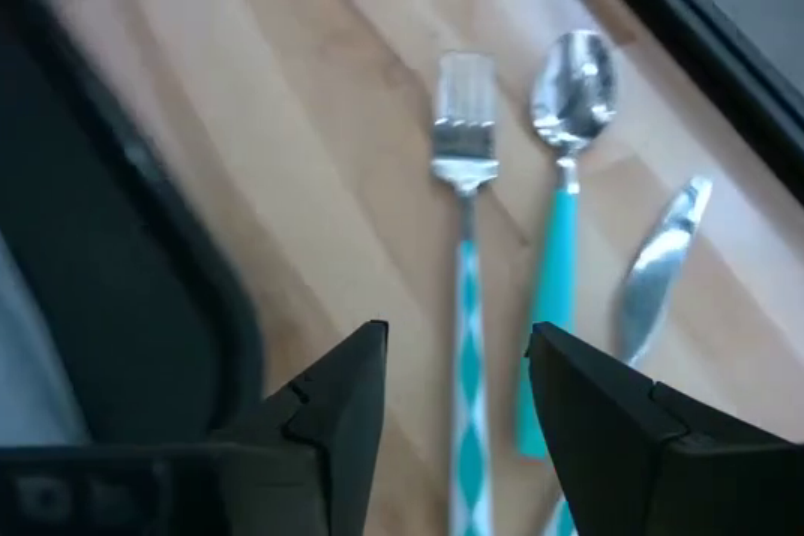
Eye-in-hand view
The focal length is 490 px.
What's the distance to the knife at (657, 275) from the camera position, in cm? Just the number. 21.8
In the image from the wrist camera, what shift lines the gripper up on the spoon at (567, 176), in cm? Just the number. Positive means right and up. (+5.8, +1.5)
how much left or right till im lined up with the fork at (467, 254)
Answer in cm. Just the number. Count right as positive. +0.9
